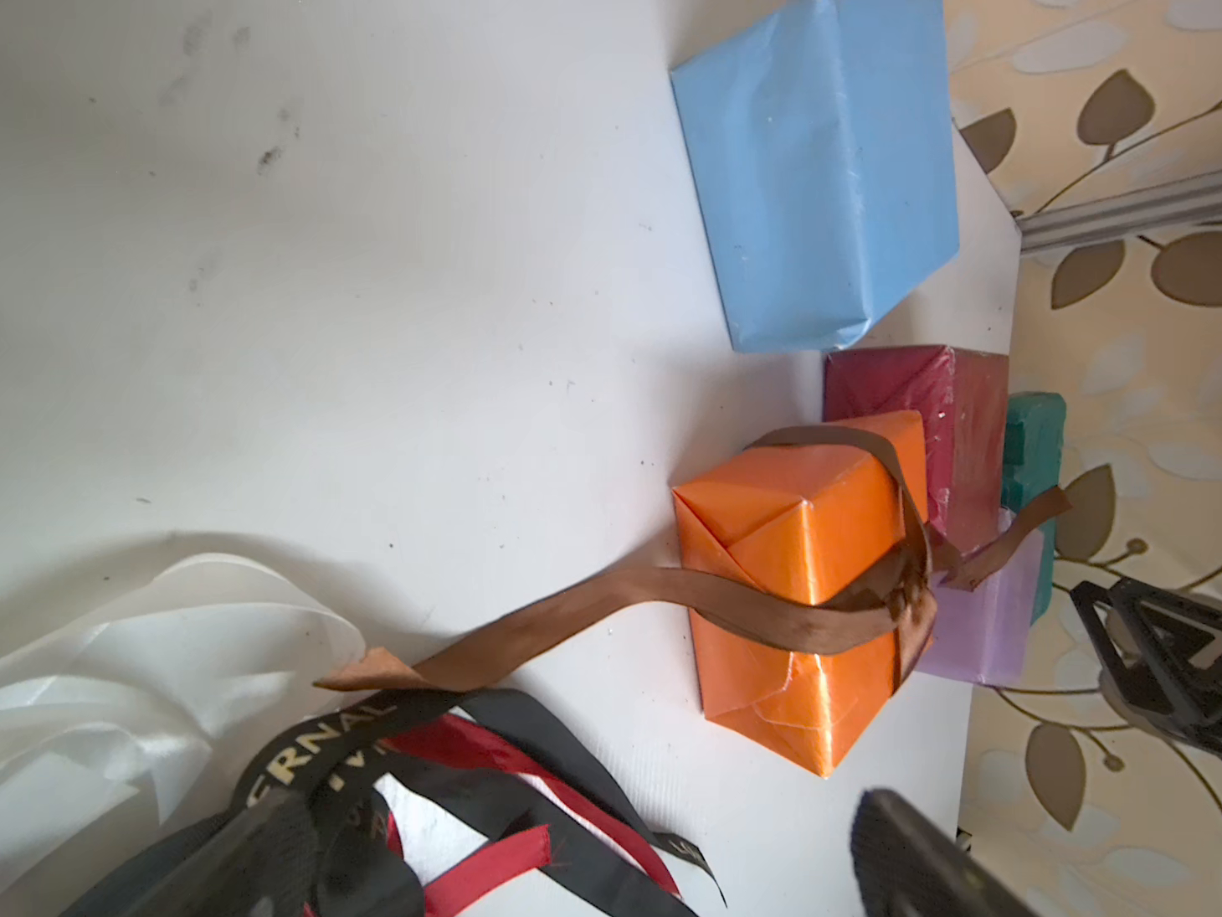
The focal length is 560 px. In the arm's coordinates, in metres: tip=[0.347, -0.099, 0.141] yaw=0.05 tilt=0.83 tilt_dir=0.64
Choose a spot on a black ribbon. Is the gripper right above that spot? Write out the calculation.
Black ribbon: pixel (339, 739)
Where the gripper would land: (333, 651)
Gap right in the picture: about -0.009 m
Gap up in the picture: about -0.016 m
Picture right, in the arm's axes = (cos(yaw), sin(yaw)) = (cos(0.05), sin(0.05)) = (0.999, 0.050)
Picture up, in the arm's axes = (-sin(yaw), cos(yaw)) = (-0.050, 0.999)
Move = gap right * picture right + gap up * picture up = -0.009 * (0.999, 0.050) + (-0.016) * (-0.050, 0.999) = (-0.008, -0.016) m
New position = tip + move = (0.347, -0.099) + (-0.008, -0.016) = (0.339, -0.115) m
Distance to move = sqrt((-0.008)^2 + (-0.016)^2) = 0.018 m
Lined up (within 0.02 m)? 0.018 < 0.02, so yes
